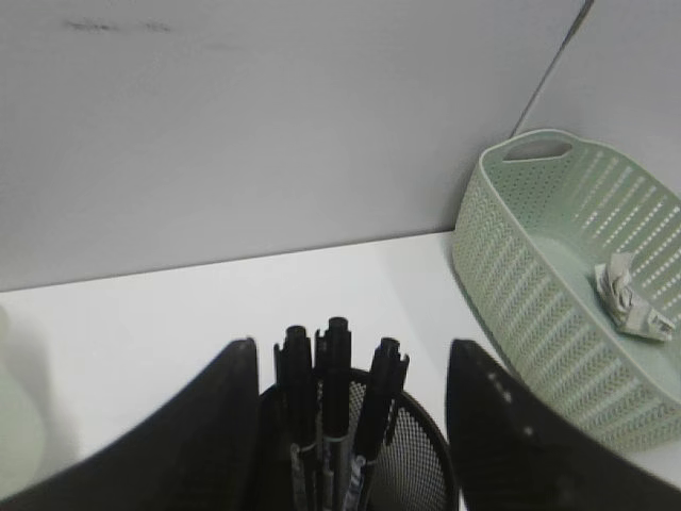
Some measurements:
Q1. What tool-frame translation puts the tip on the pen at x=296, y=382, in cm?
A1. 1.9 cm left, 4.7 cm down and 6.0 cm forward

